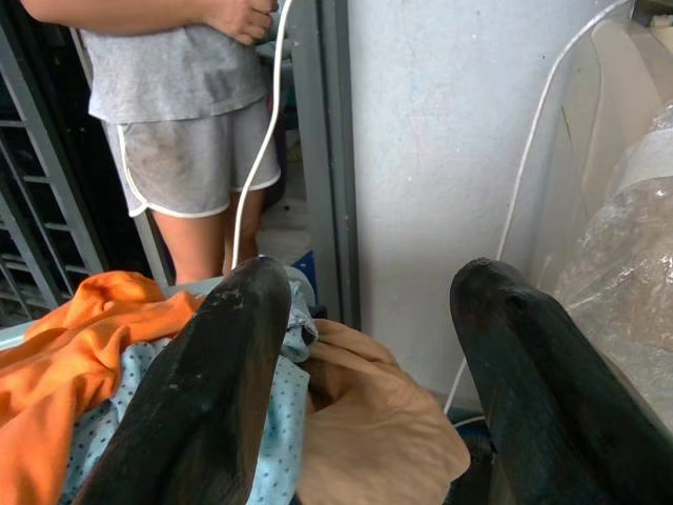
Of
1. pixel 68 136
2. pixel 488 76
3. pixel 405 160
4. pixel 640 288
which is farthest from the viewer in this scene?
pixel 68 136

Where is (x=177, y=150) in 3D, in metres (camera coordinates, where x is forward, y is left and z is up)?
(0.745, 0.290, 0.174)

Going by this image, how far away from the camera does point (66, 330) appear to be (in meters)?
0.34

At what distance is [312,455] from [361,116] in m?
0.60

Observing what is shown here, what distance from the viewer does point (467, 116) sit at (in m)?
0.67

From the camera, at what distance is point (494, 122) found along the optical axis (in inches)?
26.16

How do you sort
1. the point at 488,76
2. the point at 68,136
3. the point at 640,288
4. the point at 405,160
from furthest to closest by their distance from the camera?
the point at 68,136 > the point at 405,160 > the point at 488,76 > the point at 640,288

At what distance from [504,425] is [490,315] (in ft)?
0.07

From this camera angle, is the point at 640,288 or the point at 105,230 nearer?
the point at 640,288

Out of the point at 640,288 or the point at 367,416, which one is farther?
the point at 367,416

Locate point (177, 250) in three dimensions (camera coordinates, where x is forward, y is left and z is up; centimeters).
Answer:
(86.5, 33.6, -0.1)

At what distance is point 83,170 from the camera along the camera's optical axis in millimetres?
1013

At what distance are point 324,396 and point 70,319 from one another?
242 mm

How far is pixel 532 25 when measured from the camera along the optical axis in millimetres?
581

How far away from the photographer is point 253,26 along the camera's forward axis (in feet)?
2.21

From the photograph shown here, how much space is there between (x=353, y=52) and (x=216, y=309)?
68.2 centimetres

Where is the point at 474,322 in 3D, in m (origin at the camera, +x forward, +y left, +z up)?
(0.090, -0.028, -0.015)

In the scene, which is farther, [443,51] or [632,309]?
[443,51]

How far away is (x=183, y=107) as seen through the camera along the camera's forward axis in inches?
28.17

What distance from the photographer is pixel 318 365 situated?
29.6 cm

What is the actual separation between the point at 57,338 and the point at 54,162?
805 millimetres

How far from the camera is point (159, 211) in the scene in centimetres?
80.6

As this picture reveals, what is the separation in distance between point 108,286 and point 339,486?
0.30 metres
